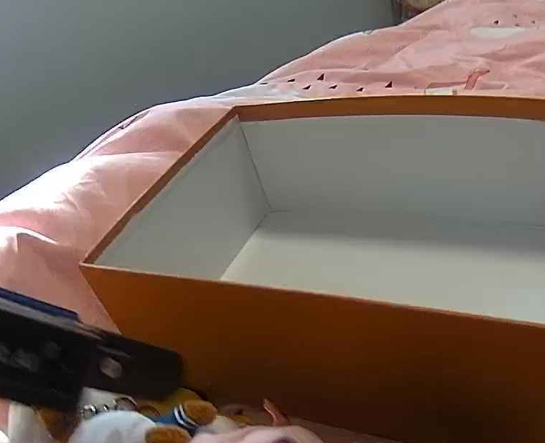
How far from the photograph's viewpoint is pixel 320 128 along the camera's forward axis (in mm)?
444

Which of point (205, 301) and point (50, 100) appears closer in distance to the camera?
point (205, 301)

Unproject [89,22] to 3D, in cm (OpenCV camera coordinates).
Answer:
(-54.8, -61.0, 146.7)

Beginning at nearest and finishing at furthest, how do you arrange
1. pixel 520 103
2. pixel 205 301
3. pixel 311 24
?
pixel 205 301 → pixel 520 103 → pixel 311 24

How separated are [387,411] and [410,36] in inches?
33.75

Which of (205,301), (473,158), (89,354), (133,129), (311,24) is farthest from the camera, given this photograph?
(311,24)

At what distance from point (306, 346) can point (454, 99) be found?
216 millimetres

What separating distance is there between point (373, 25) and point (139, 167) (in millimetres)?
2094

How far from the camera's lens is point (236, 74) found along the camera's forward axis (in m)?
1.857

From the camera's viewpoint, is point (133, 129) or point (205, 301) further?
point (133, 129)

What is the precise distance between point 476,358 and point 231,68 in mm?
1749

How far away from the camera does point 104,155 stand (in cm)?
48.4

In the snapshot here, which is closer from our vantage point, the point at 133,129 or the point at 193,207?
the point at 193,207

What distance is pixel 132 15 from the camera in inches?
61.17

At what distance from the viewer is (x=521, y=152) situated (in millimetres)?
367

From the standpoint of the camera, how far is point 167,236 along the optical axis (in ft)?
1.350

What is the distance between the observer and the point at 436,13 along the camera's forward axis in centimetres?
106.6

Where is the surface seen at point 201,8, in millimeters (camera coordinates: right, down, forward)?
(-247, -726, 1711)

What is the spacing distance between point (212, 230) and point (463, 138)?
218 millimetres

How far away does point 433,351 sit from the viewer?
0.740 ft

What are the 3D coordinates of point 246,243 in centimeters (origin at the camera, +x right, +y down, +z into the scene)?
(-2.4, 2.0, 49.8)

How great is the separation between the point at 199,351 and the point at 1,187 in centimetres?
127.2

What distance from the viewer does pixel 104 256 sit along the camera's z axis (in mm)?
357
